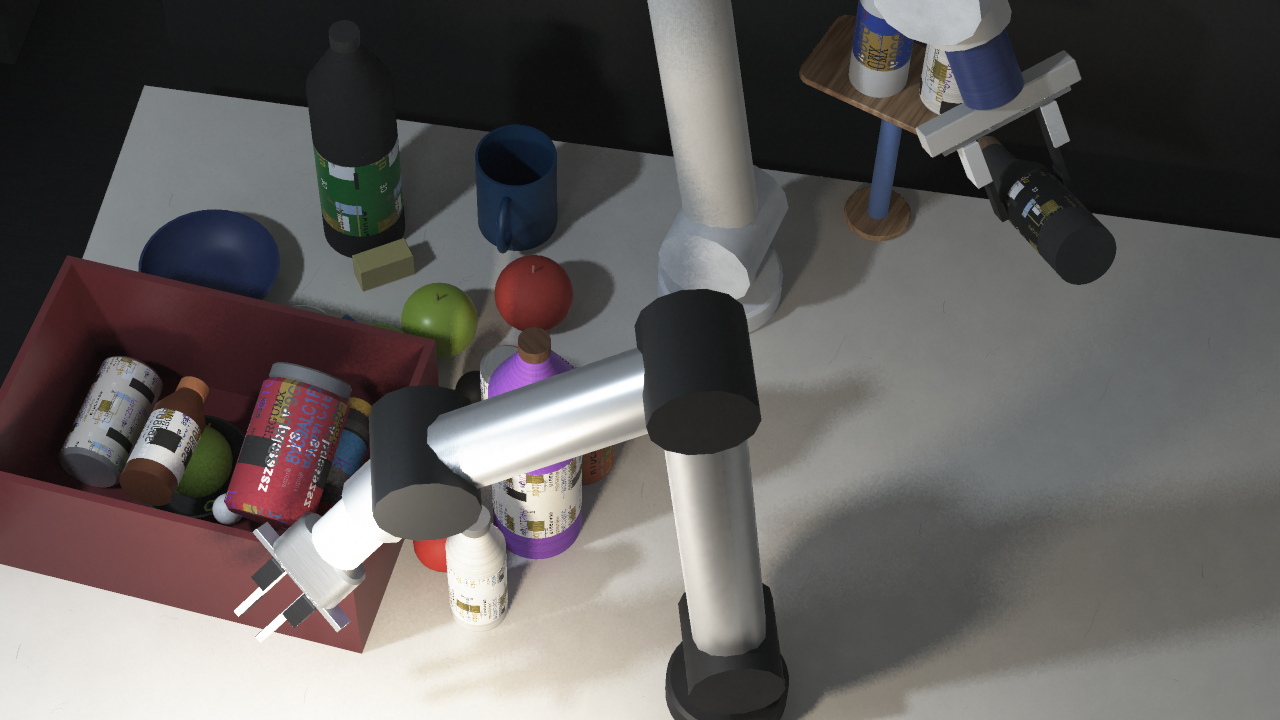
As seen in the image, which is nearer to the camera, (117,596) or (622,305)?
(117,596)

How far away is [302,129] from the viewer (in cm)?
280.4

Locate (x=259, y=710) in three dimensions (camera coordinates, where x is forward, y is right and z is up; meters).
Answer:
(2.389, -0.361, -0.333)

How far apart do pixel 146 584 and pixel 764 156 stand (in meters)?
0.936

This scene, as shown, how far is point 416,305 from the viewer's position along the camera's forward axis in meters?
2.583

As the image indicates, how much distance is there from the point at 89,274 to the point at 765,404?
697 millimetres

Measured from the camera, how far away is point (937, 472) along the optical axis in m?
2.562

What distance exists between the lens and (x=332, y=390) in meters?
2.358

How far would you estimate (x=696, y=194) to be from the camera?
2513 millimetres

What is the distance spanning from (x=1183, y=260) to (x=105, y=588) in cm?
119.1

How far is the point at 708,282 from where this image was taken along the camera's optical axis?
259.1 cm

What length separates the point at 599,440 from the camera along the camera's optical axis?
198.4cm

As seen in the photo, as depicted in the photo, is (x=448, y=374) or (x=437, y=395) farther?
(x=448, y=374)

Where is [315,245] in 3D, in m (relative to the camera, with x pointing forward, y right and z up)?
(2.711, -0.350, 0.123)

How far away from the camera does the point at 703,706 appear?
2323 mm

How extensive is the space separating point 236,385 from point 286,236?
0.212m

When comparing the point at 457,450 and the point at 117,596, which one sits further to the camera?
the point at 117,596

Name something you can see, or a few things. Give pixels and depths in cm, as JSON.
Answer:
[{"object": "block", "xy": [383, 264], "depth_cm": 265.6}]
